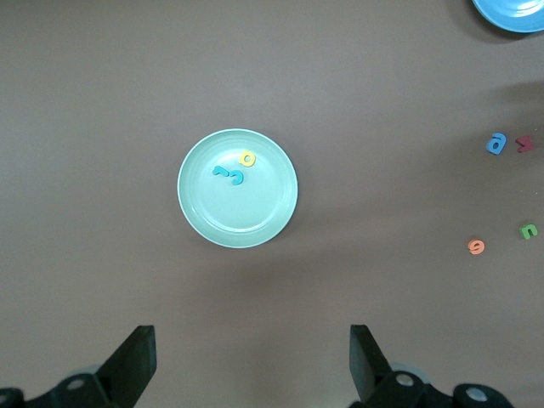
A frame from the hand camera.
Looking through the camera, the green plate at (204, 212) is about 22.3 in away.
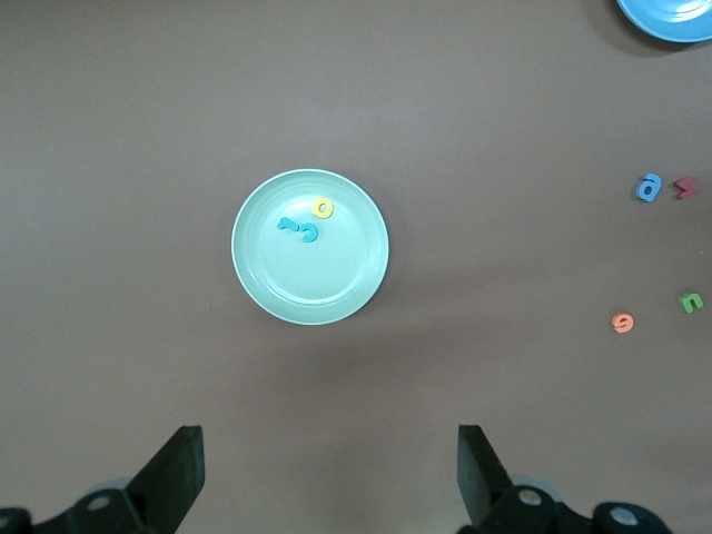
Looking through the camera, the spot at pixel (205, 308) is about 22.9 in away.
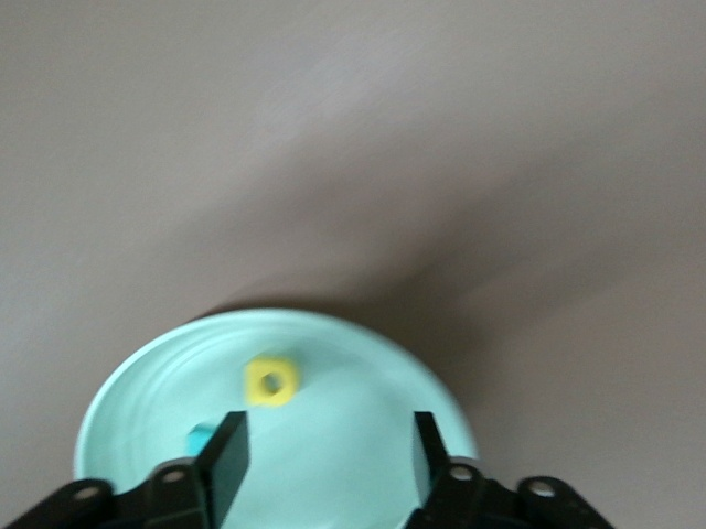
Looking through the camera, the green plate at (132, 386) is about 8.1 in away.
